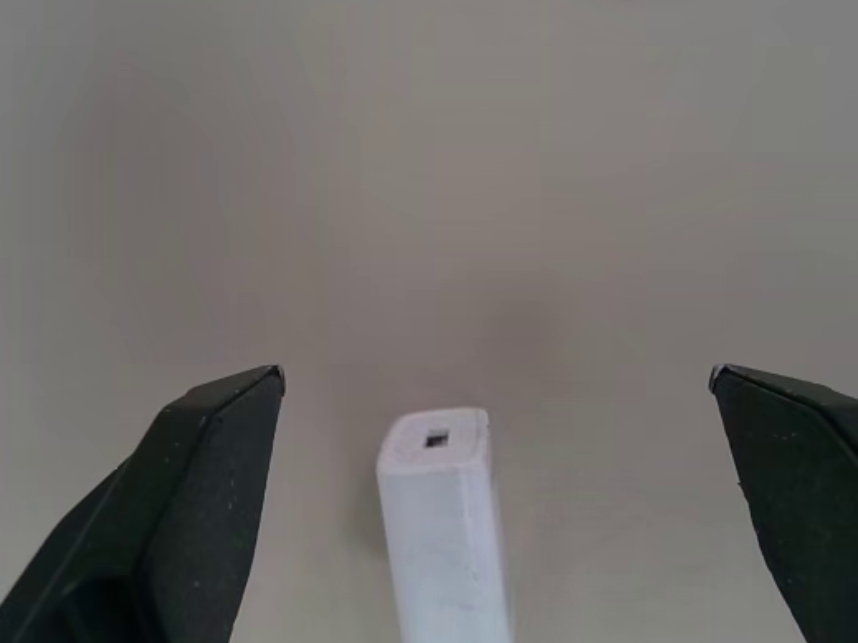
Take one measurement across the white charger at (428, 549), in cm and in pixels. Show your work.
True size ≈ 2.4 cm
Edge pixels: (388, 554), (498, 542)
Apparent size = √((498 − 388)² + (554 − 542)²) = 111 px
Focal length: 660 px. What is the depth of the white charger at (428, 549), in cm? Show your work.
Distance = focal length × true size ÷ apparent size = 660 × 2.4 ÷ 111 = 14.3 cm
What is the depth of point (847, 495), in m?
0.069
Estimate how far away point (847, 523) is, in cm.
7.0
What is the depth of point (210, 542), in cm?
7.2
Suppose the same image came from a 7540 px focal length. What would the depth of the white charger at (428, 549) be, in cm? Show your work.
Distance = focal length × true size ÷ apparent size = 7540 × 2.4 ÷ 111 = 163.0 cm
